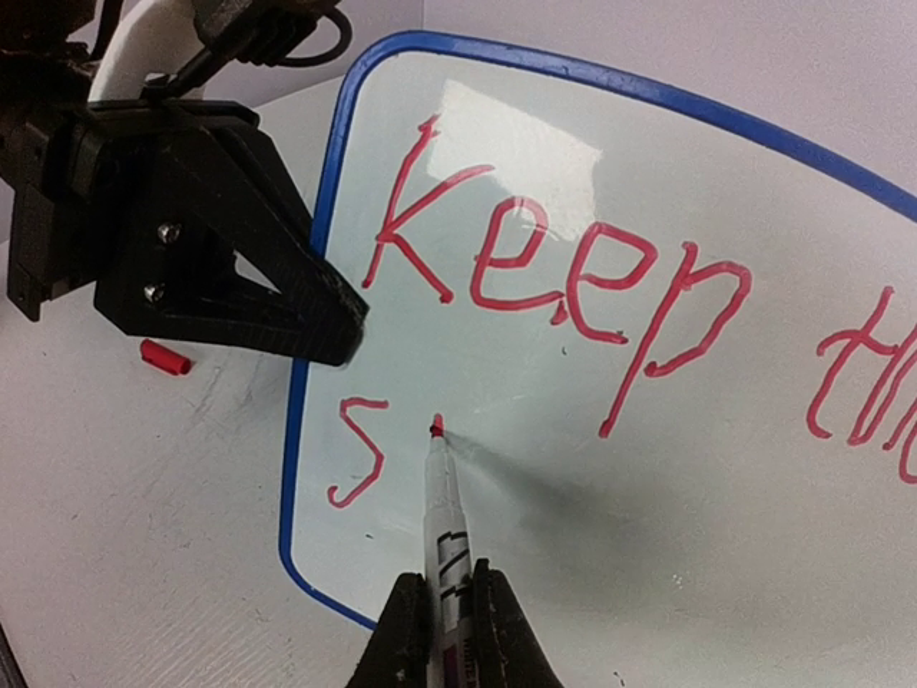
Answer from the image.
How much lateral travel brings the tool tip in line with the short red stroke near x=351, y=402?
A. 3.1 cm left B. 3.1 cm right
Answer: A
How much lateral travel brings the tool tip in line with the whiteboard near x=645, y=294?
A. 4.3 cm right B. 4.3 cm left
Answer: A
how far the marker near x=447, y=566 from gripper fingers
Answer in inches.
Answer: 0.4 in
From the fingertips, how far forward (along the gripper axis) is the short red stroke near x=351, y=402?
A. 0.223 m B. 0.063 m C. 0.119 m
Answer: B
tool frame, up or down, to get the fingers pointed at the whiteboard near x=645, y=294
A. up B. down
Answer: A
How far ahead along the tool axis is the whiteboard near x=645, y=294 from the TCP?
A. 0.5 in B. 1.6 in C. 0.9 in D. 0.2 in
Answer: B
